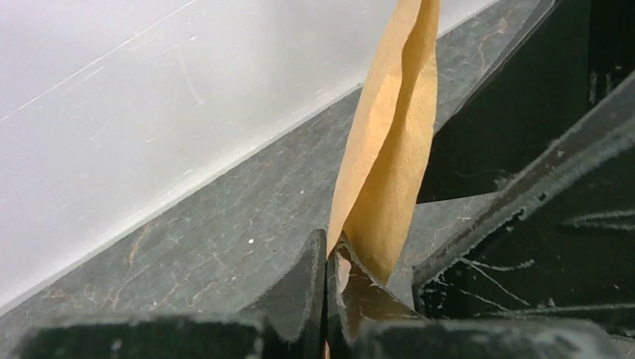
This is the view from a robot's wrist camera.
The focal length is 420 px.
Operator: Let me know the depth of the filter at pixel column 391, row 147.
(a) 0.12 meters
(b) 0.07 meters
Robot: (a)
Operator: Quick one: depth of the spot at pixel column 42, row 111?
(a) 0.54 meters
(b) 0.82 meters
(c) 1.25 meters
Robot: (a)
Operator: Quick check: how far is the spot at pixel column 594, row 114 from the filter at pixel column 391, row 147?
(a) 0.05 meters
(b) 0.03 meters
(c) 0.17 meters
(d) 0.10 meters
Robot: (a)
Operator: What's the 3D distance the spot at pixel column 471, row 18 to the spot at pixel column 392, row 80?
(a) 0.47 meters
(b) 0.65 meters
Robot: (b)
